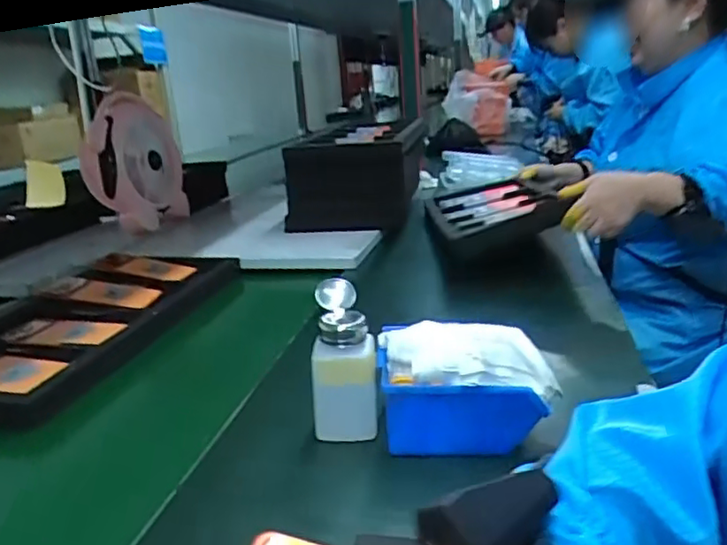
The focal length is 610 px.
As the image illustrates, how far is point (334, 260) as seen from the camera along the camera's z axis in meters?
0.939

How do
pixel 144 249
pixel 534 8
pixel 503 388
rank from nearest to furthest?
pixel 503 388 < pixel 144 249 < pixel 534 8

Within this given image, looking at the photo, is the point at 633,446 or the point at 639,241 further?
the point at 639,241

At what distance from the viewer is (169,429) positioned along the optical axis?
35.19 inches

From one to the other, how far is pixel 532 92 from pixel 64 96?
1766 millimetres

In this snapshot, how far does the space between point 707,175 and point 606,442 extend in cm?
57.5

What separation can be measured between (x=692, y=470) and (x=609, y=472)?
3.6 cm

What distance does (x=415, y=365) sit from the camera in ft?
1.555

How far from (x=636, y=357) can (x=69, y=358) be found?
62.4 centimetres

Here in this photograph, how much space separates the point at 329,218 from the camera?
1.038 m

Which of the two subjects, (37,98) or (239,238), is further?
(37,98)

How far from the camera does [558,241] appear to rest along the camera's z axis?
0.835 metres

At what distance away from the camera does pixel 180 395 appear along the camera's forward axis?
913mm

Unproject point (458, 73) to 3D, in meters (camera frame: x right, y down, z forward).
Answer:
(0.337, -0.703, 2.160)

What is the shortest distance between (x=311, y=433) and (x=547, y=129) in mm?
1655

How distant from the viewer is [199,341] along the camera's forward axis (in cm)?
92.2

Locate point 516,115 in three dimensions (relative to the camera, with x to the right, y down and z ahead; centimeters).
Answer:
(61.9, -63.3, 246.1)

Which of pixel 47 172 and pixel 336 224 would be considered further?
pixel 47 172

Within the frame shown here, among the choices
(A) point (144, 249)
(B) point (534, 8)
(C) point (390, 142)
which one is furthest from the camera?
(B) point (534, 8)

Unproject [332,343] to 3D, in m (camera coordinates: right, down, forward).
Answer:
(-0.025, 0.057, 0.488)

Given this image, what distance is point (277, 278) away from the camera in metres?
0.936

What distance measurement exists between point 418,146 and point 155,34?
1.537m

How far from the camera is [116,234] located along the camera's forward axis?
1166 millimetres
